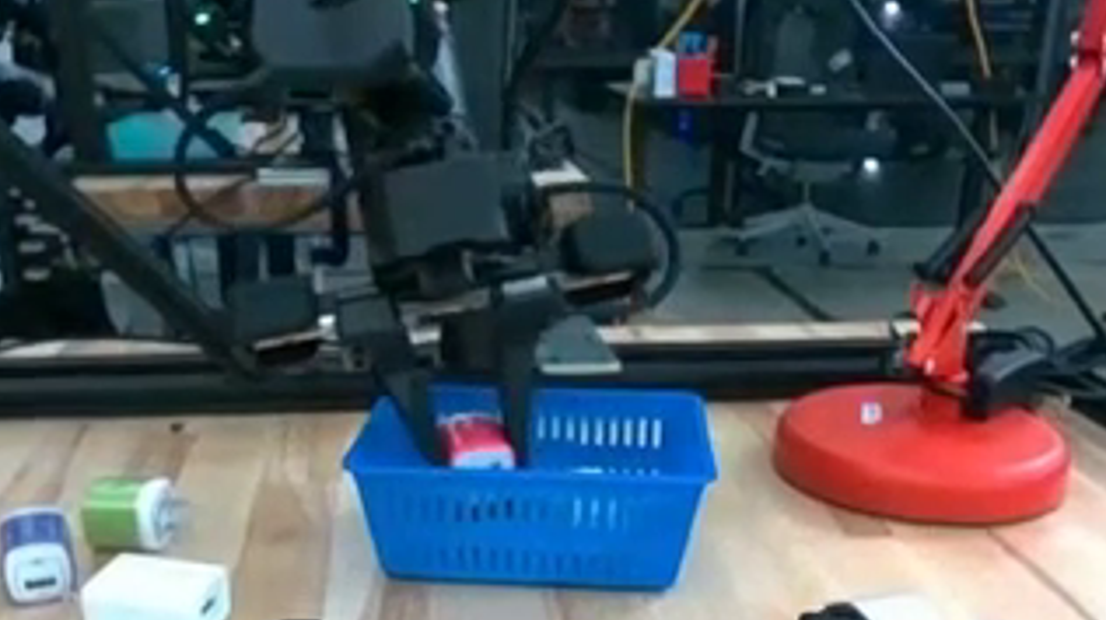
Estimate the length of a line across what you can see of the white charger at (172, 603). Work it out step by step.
Physical span ~ 5.6 cm
Endpoints: (81, 592), (227, 610)
Span in pixels = sqrt((227 - 81)**2 + (610 - 592)**2) = 147 px
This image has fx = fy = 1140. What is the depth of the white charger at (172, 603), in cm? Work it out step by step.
Distance = focal length * physical span / span in pixels = 1140 * 5.6 / 147 = 43.4 cm
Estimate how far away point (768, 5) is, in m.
3.86
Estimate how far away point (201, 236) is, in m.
1.67
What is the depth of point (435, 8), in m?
0.45
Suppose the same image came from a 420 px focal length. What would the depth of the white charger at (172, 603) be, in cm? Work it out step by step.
Distance = focal length * physical span / span in pixels = 420 * 5.6 / 147 = 16.0 cm
